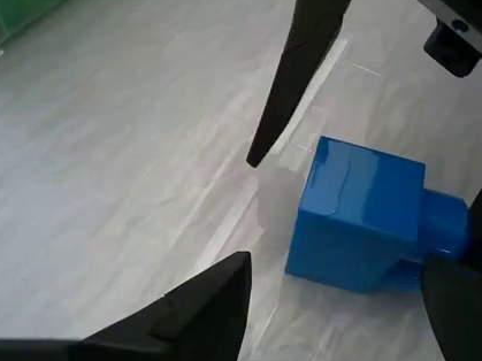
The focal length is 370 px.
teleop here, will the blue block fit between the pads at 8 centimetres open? Yes
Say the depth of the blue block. Approximately 11.2 centimetres
